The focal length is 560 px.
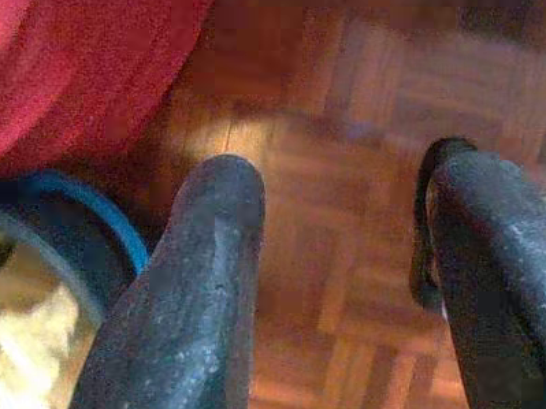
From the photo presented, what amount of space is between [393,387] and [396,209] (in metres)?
0.22

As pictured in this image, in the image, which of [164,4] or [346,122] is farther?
[346,122]

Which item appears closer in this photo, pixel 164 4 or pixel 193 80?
pixel 164 4

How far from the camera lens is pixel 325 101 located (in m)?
0.65

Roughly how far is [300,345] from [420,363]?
0.15m

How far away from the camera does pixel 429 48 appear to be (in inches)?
24.36

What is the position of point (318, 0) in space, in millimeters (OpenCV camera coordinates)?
(51, -238, 625)

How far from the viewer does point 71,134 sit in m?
0.49

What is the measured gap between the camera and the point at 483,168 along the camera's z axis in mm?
88

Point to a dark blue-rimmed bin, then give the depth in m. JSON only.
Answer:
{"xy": [70, 234], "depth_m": 0.434}

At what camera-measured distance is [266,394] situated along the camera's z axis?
713 millimetres

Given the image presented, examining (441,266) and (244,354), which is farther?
(441,266)

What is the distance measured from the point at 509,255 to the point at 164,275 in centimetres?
4.2

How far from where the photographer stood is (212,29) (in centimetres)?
64.5

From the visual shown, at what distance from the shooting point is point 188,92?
66.1cm

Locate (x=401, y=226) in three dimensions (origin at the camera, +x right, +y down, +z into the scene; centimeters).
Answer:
(15.2, 2.6, 65.5)

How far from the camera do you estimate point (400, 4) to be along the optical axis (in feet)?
2.01

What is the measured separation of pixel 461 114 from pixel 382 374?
0.33 m
